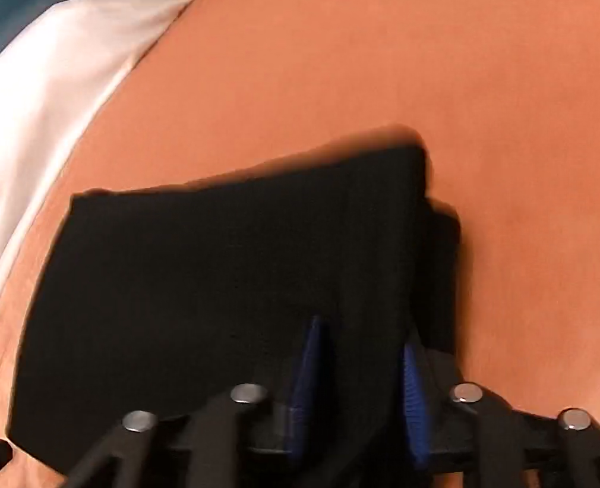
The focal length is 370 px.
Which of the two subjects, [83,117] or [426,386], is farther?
[83,117]

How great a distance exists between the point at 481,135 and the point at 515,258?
0.08m

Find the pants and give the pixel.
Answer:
(217, 296)

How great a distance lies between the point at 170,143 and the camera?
0.40 meters

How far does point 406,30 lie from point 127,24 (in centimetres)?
110.8

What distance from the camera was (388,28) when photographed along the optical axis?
30.8 cm

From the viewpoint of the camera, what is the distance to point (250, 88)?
0.37 metres

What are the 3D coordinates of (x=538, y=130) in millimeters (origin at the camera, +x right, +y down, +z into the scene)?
(131, -64, 165)

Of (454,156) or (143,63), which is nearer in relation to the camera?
(454,156)

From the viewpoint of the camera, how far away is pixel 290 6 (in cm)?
50.5

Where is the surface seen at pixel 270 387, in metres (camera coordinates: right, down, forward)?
(-0.008, 0.035, 0.085)

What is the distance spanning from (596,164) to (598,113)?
43mm

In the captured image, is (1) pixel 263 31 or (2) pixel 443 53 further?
(1) pixel 263 31

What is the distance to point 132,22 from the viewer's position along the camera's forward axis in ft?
3.24

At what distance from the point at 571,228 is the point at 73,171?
2.644 feet

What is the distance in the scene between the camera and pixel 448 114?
8.08 inches

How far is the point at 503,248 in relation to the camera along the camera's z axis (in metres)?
0.14

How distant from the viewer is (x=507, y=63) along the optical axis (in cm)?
20.4
